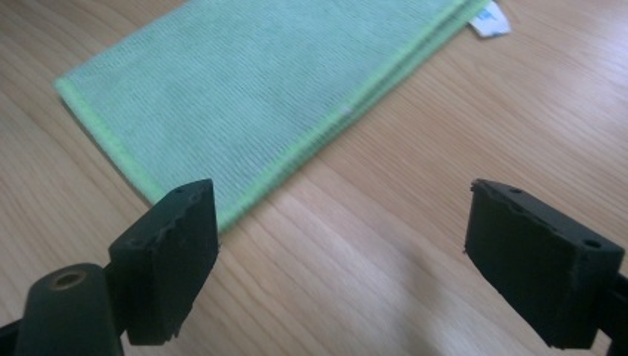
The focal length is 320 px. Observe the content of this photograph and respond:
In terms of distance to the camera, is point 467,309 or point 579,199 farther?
point 579,199

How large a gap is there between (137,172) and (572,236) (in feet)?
0.486

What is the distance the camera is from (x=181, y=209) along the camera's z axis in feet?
0.244

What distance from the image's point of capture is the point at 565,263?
0.208 ft

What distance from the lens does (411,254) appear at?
12.6cm

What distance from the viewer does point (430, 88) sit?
0.167 meters

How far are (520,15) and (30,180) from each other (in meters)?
0.276

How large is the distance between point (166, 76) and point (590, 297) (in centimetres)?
18.0

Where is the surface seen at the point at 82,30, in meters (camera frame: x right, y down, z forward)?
(-0.137, -0.087, 0.189)

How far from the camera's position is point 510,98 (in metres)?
0.163

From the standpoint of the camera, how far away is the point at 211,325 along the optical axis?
0.375 ft

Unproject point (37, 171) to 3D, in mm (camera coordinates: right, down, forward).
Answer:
(-124, -3, 144)

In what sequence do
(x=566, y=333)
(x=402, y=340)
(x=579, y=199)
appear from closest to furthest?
(x=566, y=333) → (x=402, y=340) → (x=579, y=199)

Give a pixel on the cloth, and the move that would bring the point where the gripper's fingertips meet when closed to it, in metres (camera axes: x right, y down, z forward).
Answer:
(245, 82), offset (-0.042, -0.053, 0.046)

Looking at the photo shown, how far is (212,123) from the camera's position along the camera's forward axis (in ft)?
0.485

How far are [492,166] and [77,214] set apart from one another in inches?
7.12

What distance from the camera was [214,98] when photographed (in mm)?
154

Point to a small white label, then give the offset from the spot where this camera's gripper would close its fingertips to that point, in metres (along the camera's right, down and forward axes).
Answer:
(490, 21), offset (0.097, -0.100, 0.078)

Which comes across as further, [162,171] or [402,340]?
[162,171]
